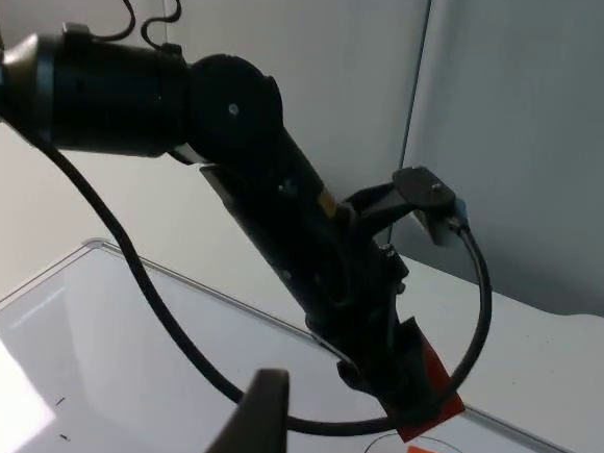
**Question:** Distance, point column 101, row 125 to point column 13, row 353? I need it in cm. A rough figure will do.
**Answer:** 40 centimetres.

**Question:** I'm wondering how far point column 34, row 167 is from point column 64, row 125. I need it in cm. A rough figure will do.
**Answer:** 68 centimetres.

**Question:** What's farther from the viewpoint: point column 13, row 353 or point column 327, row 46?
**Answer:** Point column 327, row 46.

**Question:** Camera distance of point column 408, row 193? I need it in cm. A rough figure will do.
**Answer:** 39 centimetres.

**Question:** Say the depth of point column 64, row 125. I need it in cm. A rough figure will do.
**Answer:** 30 centimetres.

